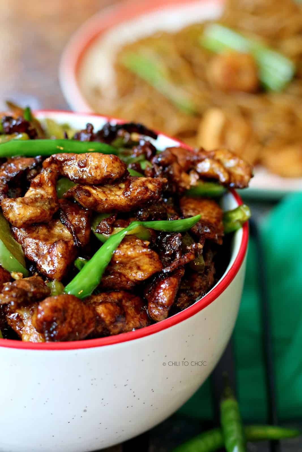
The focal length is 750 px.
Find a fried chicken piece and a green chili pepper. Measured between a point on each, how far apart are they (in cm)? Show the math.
Fried chicken piece: pixel (119, 194), depth ≈ 33.1 cm
Green chili pepper: pixel (107, 250), depth ≈ 32.1 cm
Offset in the image plane ≈ 2.5 cm
Depth offset = 33.1 - 32.1 = 1.0 cm
Total distance = sqrt(offset in the image plane^2 + depth offset^2) = sqrt(2.5^2 + 1.0^2) = 2.7 cm
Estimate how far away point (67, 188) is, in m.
0.346
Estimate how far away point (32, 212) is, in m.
0.317
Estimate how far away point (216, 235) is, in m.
0.348
